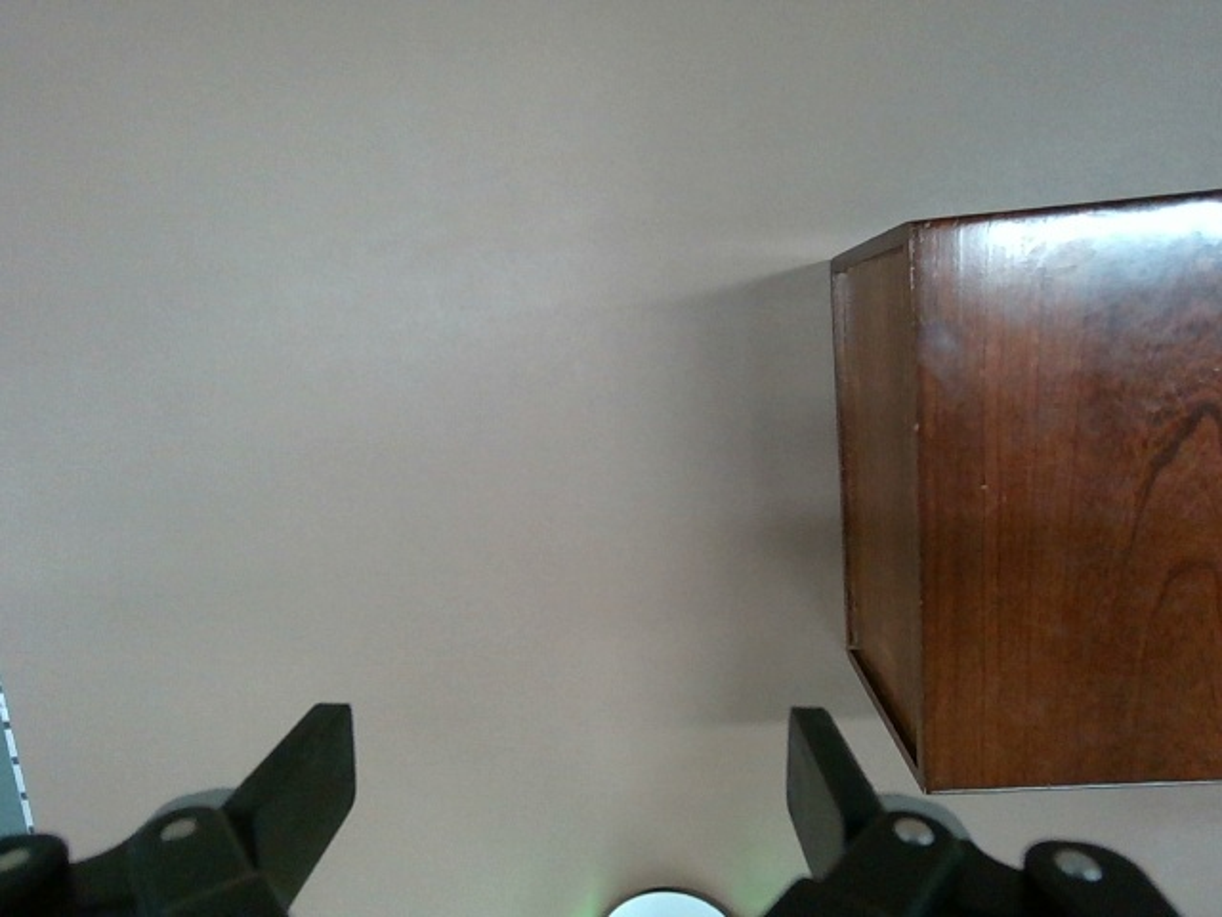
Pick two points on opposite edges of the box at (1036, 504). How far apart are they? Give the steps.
Real span ≈ 33.5 cm
Edges: (1025, 212), (1047, 783)
Apparent span = √((1047 − 1025)² + (783 − 212)²) = 571 px
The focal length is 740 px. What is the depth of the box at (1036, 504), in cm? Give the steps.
Depth = focal length × real span ÷ apparent span = 740 × 33.5 ÷ 571 = 43.4 cm
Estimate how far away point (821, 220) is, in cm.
60.1
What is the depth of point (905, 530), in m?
0.453
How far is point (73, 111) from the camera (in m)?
0.629
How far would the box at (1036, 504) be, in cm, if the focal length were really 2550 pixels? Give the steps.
Depth = focal length × real span ÷ apparent span = 2550 × 33.5 ÷ 571 = 149.6 cm
